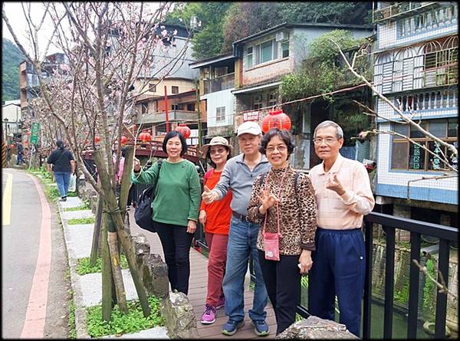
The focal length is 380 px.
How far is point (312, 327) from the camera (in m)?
1.598
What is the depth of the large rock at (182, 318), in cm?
268.2
